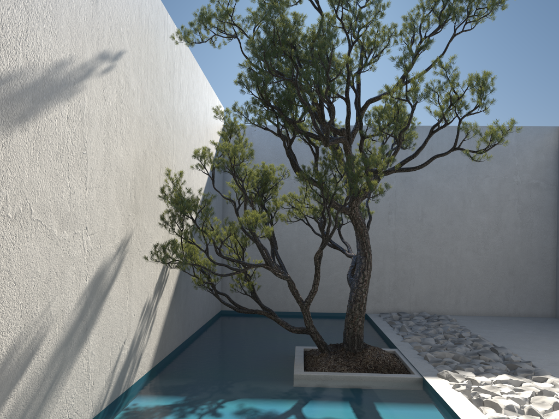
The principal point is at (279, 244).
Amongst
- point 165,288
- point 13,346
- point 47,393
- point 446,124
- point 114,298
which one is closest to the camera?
point 13,346

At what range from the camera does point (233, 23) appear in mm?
3527

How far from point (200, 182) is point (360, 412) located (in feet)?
11.2

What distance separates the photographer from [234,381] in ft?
12.2

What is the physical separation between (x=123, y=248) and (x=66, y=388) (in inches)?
40.5

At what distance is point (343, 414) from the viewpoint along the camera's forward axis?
3.03m

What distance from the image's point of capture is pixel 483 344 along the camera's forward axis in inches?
194

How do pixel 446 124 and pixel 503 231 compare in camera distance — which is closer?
pixel 446 124

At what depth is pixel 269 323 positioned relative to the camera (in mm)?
6394

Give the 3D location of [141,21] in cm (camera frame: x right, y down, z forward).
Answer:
(-100, -162, 350)

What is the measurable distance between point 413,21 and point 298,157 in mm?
3552

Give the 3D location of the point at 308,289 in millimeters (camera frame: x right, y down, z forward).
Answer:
(430, 670, 7116)

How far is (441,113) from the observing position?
10.6ft

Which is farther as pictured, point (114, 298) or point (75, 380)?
point (114, 298)

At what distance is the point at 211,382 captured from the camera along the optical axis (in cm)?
369

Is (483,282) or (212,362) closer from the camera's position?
(212,362)

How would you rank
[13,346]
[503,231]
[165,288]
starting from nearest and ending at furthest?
[13,346]
[165,288]
[503,231]

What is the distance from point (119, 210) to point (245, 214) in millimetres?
906

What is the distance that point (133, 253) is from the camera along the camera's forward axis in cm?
341

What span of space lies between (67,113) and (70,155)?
0.67 ft

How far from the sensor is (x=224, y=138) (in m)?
4.17

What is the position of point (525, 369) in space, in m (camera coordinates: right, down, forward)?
(1.99, 1.01, 3.89)

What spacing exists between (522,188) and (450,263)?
4.88ft
